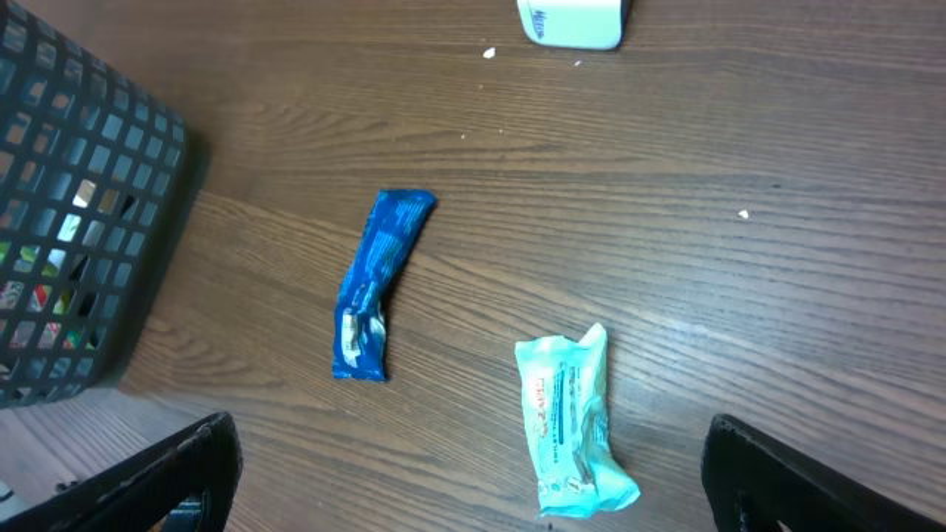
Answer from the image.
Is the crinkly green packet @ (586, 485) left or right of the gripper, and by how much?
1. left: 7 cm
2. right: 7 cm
2

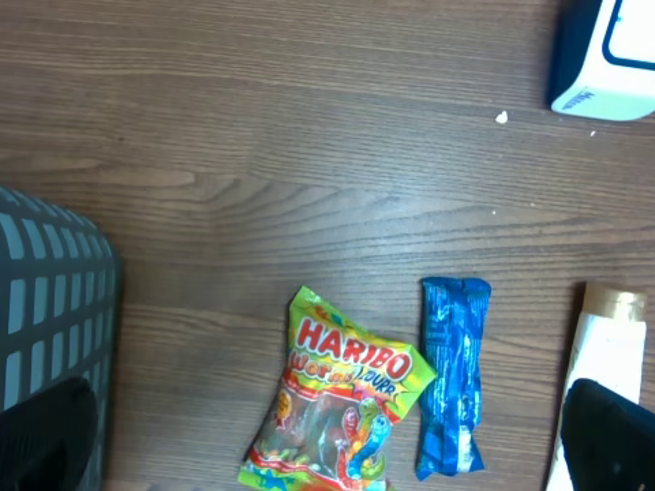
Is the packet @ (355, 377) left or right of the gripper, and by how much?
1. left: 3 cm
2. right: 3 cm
2

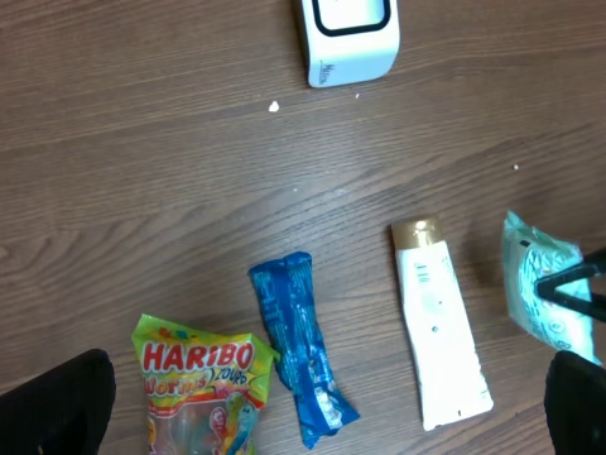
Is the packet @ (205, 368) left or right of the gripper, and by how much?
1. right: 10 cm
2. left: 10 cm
2

